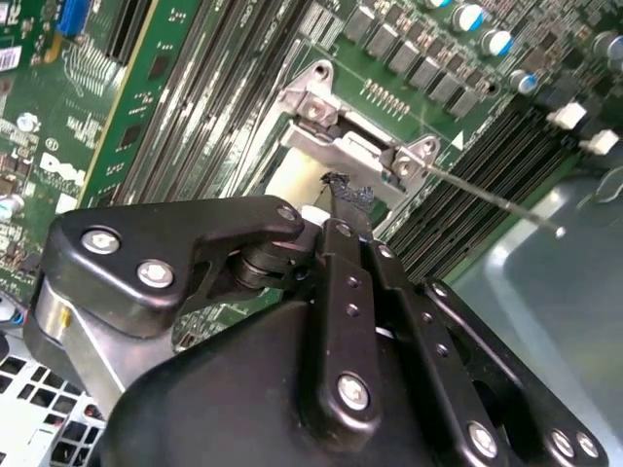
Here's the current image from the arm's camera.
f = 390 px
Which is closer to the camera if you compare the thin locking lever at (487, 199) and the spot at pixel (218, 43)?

the spot at pixel (218, 43)

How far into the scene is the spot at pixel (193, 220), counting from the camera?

8.9 cm

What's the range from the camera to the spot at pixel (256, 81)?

15.1 cm

